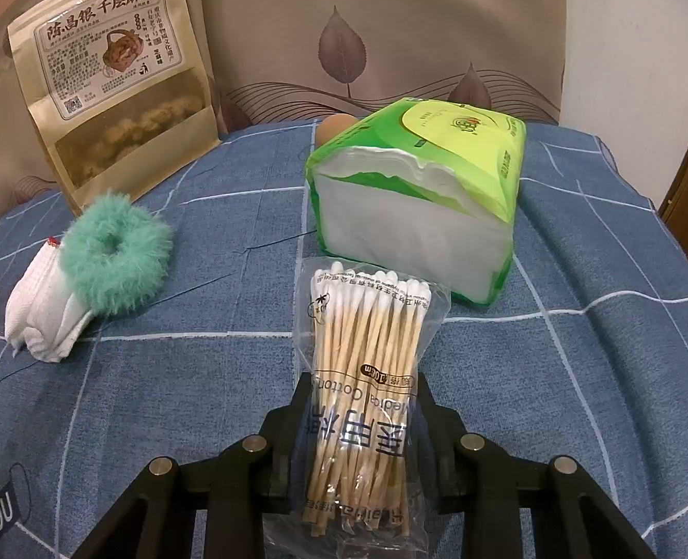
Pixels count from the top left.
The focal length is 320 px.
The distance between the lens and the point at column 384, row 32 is 0.263 m.
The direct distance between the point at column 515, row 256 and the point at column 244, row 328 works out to 0.155 m.
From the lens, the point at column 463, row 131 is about 0.132 m away.
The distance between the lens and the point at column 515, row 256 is 0.169 m.
